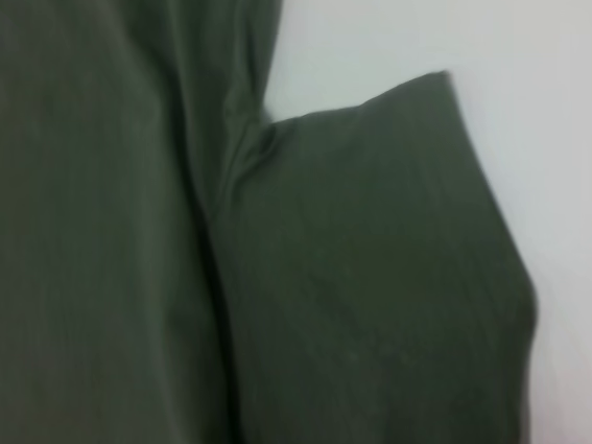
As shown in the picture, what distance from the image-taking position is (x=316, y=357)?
0.243 metres

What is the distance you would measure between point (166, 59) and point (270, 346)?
15.4 centimetres

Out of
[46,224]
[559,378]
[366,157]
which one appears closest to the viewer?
[559,378]

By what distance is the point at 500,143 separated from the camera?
0.754ft

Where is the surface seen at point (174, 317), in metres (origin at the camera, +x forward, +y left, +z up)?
(0.270, 0.051, -0.040)

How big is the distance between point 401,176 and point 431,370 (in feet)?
0.240

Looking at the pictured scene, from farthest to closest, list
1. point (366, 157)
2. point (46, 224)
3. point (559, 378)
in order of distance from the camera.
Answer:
point (46, 224)
point (366, 157)
point (559, 378)

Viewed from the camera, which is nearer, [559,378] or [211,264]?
[559,378]

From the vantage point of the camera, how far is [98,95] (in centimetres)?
33.1

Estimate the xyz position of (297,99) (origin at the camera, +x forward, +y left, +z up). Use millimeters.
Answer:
(275, 0, 53)

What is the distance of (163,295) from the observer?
0.903 ft

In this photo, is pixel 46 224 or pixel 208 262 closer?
pixel 208 262

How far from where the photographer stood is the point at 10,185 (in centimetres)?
34.6

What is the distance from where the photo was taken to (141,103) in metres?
0.313

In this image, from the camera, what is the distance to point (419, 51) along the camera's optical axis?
0.835ft

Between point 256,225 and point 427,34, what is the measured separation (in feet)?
0.340

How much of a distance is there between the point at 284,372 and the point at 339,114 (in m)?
0.107

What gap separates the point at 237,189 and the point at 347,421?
105 millimetres

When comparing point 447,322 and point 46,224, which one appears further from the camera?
point 46,224

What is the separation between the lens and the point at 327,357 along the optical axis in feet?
0.790

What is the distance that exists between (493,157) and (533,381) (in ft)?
0.259

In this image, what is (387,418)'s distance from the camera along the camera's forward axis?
225 mm

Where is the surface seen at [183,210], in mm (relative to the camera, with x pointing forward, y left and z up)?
(278, 50, 5)
